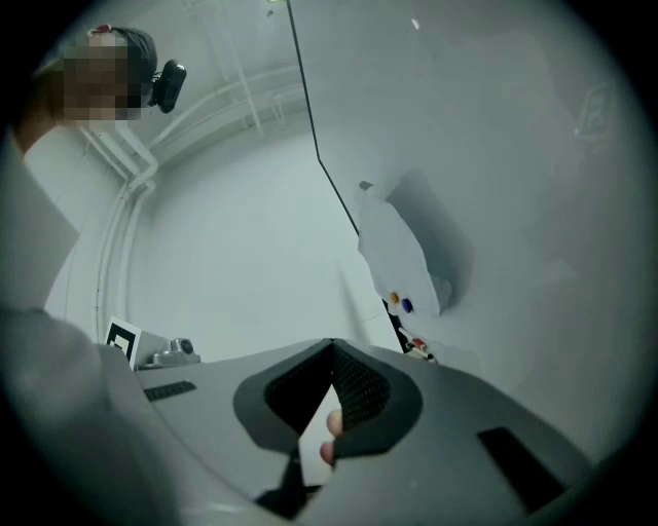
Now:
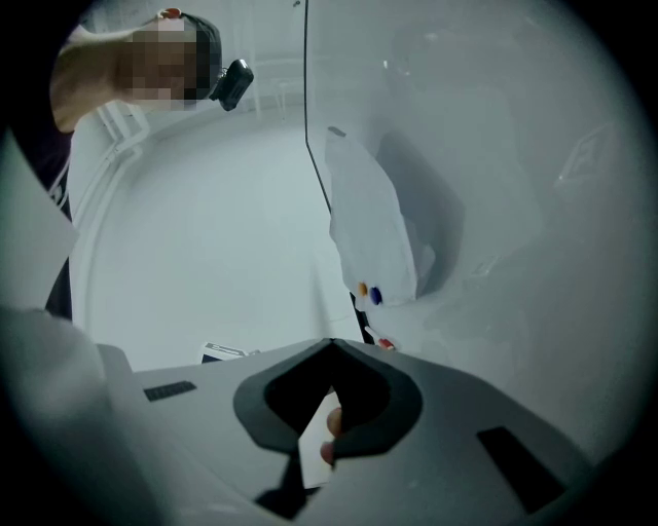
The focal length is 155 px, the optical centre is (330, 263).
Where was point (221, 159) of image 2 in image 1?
[234, 180]
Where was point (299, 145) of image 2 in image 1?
[307, 155]
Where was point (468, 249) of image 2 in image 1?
[475, 284]
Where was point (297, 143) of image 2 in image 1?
[304, 152]
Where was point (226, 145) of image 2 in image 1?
[235, 165]
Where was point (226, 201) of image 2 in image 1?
[248, 221]
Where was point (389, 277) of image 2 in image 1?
[416, 293]
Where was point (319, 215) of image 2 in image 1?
[338, 221]
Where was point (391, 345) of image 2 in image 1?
[423, 344]
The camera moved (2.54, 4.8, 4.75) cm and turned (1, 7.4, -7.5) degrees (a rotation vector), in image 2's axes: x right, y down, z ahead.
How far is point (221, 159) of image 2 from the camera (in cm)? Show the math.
In image 1: (234, 180)
Lens distortion: too large to triangulate
Estimated depth ≈ 101.2 cm
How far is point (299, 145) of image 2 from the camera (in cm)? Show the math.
In image 1: (307, 155)
Lens distortion: too large to triangulate
Estimated depth ≈ 115.5 cm
